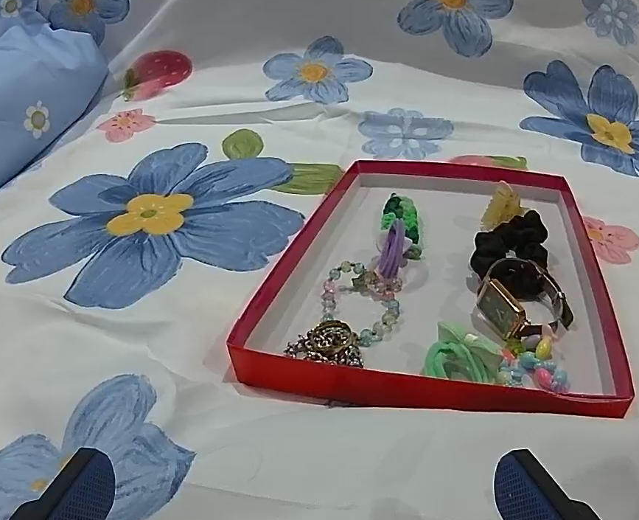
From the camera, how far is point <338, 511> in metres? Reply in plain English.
The range from the camera to point <338, 511> is 0.127 meters.

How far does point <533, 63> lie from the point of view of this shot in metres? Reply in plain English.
Measured from the camera, point <533, 63> is 0.572 meters away.

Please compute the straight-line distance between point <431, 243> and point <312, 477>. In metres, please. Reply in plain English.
The Euclidean distance from point <431, 243> to point <312, 477> measures 0.257 meters.

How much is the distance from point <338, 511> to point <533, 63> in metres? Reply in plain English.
distance from point <338, 511> to point <533, 63> is roughly 0.656 meters

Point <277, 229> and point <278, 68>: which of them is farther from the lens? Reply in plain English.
Of the pair point <277, 229> and point <278, 68>, the one farther out is point <278, 68>.

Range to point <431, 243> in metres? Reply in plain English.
The picture puts point <431, 243> at a depth of 0.362 meters.

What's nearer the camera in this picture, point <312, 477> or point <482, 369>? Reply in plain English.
Of point <312, 477> and point <482, 369>, nearest the camera position is point <312, 477>.

